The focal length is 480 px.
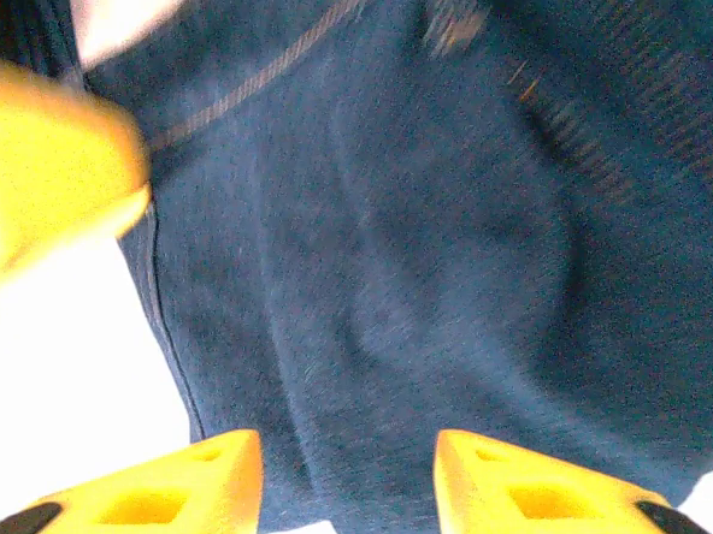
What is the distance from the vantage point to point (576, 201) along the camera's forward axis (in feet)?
0.42

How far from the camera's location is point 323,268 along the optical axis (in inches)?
6.45

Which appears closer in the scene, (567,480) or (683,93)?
(567,480)

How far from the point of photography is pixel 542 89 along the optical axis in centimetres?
12.8

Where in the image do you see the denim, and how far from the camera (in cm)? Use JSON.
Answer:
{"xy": [418, 306], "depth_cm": 15.0}

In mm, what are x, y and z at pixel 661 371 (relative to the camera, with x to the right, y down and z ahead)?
(78, 27, 121)

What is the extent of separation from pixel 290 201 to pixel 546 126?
0.09 m

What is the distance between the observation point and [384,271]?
15.4cm

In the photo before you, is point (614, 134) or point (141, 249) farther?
point (141, 249)

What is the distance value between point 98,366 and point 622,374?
1.077ft

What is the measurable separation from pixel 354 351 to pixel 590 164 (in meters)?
0.09

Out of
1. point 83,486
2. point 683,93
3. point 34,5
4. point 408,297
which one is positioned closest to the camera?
point 83,486

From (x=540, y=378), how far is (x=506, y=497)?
73 millimetres

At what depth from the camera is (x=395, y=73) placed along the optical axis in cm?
14.0

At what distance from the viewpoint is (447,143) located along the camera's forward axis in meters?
0.14

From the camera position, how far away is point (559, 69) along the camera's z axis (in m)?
0.13

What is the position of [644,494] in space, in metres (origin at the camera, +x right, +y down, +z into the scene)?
(0.041, 0.032, 0.066)

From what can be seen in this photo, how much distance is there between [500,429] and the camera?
0.14 metres
